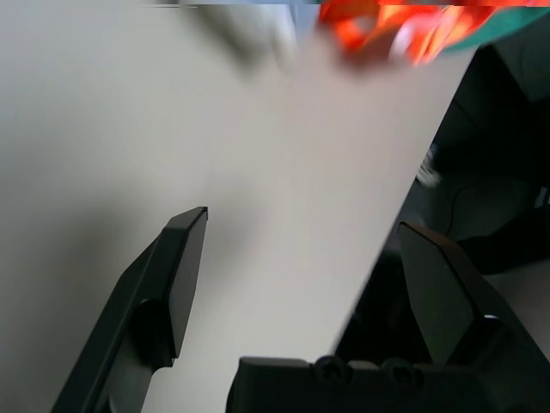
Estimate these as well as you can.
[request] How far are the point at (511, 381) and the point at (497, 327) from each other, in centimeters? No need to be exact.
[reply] approximately 1 centimeter
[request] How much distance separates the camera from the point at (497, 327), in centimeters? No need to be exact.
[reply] approximately 8 centimeters
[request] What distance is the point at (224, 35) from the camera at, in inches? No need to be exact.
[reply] approximately 9 inches
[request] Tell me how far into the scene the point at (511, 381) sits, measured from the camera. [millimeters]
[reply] approximately 71 millimeters
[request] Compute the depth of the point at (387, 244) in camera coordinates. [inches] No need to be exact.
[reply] approximately 11 inches
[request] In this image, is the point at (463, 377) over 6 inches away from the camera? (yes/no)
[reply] no
